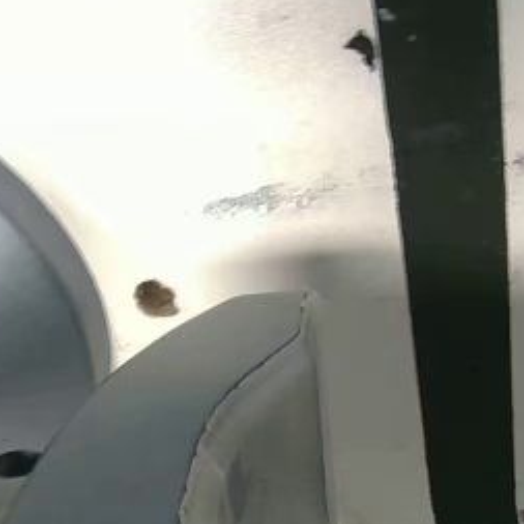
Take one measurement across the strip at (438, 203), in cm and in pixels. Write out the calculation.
Actual size ≈ 2.0 cm
Opposite edges: (399, 208), (506, 196)
Apparent size = √((506 − 399)² + (208 − 196)²) = 108 px
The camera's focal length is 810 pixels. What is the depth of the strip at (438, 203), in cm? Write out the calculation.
Depth = focal length × actual size / apparent size = 810 × 2.0 / 108 = 15.0 cm
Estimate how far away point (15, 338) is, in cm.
16.2
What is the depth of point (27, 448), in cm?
17.7
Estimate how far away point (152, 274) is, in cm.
16.7
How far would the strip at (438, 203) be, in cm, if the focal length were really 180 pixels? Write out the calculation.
Depth = focal length × actual size / apparent size = 180 × 2.0 / 108 = 3.3 cm
